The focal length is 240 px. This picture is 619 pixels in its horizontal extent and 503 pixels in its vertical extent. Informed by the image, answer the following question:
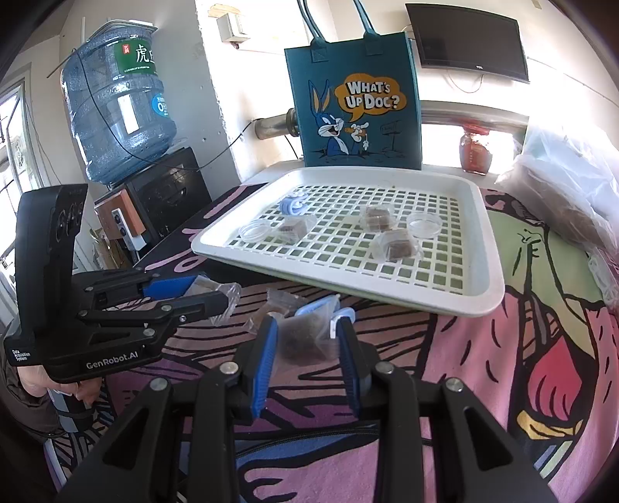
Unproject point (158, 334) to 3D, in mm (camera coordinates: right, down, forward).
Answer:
(-83, 40, 109)

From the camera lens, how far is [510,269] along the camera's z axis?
0.566 feet

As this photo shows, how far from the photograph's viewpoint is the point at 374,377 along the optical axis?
7.6cm

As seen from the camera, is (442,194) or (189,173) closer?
(442,194)

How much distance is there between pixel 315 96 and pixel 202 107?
0.937ft

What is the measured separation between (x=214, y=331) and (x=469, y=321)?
0.215 meters

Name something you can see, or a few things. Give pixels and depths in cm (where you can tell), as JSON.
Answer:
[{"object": "tabletop", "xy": [498, 361], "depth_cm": 11.6}, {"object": "teal tote bag", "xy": [354, 105], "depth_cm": 39.1}, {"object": "blue water jug", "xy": [116, 112]}]

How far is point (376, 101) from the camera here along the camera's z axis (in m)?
0.369

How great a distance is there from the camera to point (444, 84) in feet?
3.120

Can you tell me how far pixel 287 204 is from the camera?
30.1 cm

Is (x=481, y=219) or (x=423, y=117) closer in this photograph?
(x=481, y=219)

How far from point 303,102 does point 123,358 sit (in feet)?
1.670

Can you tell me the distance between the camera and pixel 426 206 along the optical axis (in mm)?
276

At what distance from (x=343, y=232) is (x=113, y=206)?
1.588ft

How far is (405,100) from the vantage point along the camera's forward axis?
13.17 inches

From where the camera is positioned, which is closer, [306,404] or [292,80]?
[306,404]

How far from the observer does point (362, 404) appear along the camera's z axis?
6.7 cm

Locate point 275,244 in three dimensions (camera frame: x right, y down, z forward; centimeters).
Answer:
(-3.5, -1.9, 26.5)
